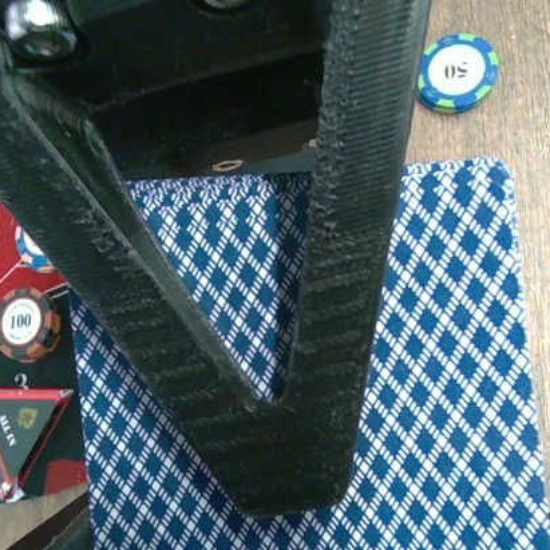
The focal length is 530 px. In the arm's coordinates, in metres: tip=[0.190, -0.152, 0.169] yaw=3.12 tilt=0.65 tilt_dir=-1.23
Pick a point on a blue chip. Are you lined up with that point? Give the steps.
Blue chip: pixel (458, 76)
Spot straight below the gripper: (301, 516)
Offset right in the picture: about 0.042 m
Offset up in the picture: about 0.183 m
Picture right, in the arm's axes = (cos(yaw), sin(yaw)) = (cos(3.12), sin(3.12)) = (-1.000, 0.022)
Picture up, in the arm's axes = (-sin(yaw), cos(yaw)) = (-0.022, -1.000)
Move = offset right * picture right + offset up * picture up = 0.042 * (-1.000, 0.022) + 0.183 * (-0.022, -1.000) = (-0.046, -0.182) m
New position = tip + move = (0.190, -0.152) + (-0.046, -0.182) = (0.144, -0.334) m
Length of the move = sqrt((-0.046)^2 + (-0.182)^2) = 0.188 m
Lined up (within 0.02 m)? 0.188 >= 0.02, so no
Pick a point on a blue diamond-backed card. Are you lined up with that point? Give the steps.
Blue diamond-backed card: pixel (434, 549)
Spot straight below the gripper: (301, 516)
Offset right in the picture: about 0.024 m
Offset up in the picture: about 0.002 m
Picture right, in the arm's axes = (cos(yaw), sin(yaw)) = (cos(3.12), sin(3.12)) = (-1.000, 0.022)
Picture up, in the arm's axes = (-sin(yaw), cos(yaw)) = (-0.022, -1.000)
Move = offset right * picture right + offset up * picture up = 0.024 * (-1.000, 0.022) + 0.002 * (-0.022, -1.000) = (-0.024, -0.001) m
New position = tip + move = (0.190, -0.152) + (-0.024, -0.001) = (0.166, -0.153) m
Length of the move = sqrt((-0.024)^2 + (-0.001)^2) = 0.024 m
Lined up (within 0.02 m)? 0.024 >= 0.02, so no
